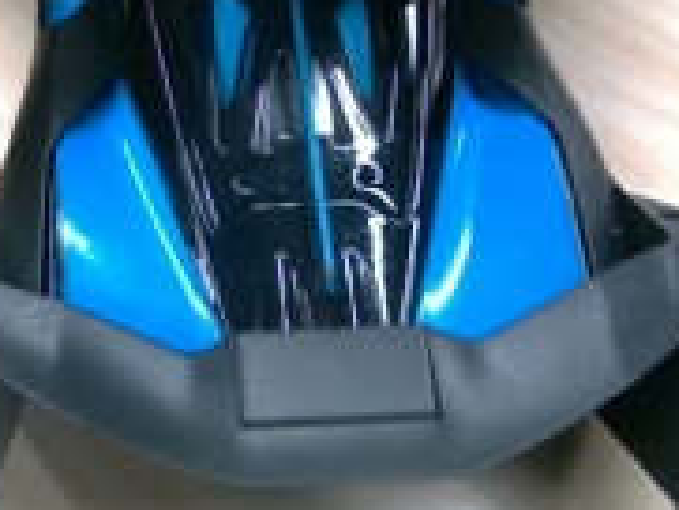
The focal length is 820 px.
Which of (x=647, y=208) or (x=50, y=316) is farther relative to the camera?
(x=647, y=208)

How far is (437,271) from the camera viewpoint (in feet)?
0.24

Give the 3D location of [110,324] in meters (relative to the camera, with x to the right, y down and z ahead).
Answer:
(-0.019, 0.006, 0.064)

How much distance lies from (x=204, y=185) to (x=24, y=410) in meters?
0.04

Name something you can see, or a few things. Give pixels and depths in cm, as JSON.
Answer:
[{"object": "car", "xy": [305, 144], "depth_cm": 7.5}]

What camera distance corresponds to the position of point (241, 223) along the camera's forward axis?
0.07m

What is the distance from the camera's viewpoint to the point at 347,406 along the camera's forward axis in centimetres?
6.2

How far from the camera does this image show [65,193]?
0.07m

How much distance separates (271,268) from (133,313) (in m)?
0.01

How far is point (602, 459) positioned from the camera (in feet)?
0.34

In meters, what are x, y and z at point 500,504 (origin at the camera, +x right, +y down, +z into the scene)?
(0.018, 0.029, 0.101)

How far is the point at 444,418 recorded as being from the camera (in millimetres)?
63

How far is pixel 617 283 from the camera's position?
0.07m

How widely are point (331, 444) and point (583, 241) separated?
3.2 cm

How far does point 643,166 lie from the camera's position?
4.89 inches

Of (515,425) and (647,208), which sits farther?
(647,208)
